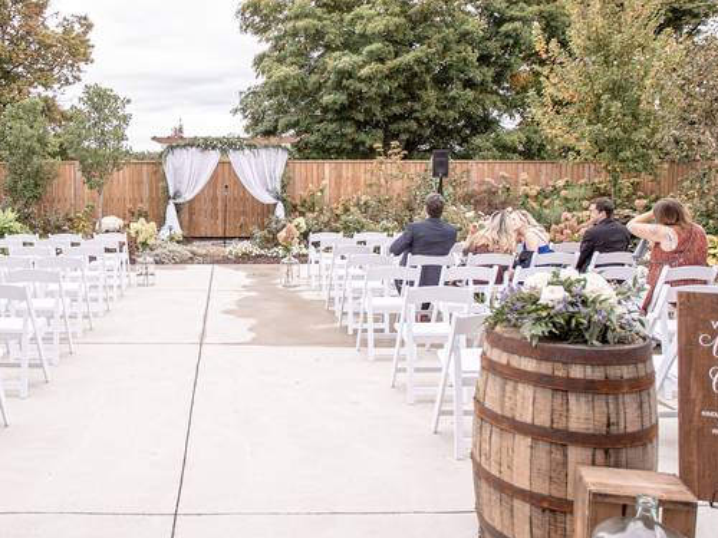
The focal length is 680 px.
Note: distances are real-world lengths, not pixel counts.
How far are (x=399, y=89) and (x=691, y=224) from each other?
51.2ft

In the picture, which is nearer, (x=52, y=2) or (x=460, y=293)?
(x=460, y=293)

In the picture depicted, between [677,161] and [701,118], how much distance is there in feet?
9.83

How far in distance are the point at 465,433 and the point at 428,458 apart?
375mm

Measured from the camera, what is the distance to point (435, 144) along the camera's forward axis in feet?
73.9

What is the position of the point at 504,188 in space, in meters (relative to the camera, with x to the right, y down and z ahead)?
(3.08, -1.79, 15.47)

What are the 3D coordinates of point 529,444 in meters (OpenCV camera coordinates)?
(0.59, 0.62, 2.66)

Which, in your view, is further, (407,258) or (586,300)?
(407,258)

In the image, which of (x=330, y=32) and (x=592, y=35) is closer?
(x=592, y=35)

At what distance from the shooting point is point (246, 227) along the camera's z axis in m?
16.9

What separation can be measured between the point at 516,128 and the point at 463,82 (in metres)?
2.58

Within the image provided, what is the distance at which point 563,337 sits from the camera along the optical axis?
274 cm

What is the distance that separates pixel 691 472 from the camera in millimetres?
2602

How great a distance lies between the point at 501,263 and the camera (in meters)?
6.29

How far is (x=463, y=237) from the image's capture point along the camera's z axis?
41.7 feet

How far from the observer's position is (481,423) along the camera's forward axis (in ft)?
9.35

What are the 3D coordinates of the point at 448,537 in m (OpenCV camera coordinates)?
(0.36, 1.14, 3.11)

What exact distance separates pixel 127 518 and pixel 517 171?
613 inches

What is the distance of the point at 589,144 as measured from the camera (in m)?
15.7

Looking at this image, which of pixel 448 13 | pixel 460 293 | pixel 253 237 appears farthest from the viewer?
pixel 448 13

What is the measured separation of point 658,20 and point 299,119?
34.6ft

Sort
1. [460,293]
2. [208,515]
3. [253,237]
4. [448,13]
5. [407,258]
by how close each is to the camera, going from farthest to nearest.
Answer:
[448,13] → [253,237] → [407,258] → [460,293] → [208,515]

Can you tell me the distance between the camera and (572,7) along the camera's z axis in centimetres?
1515
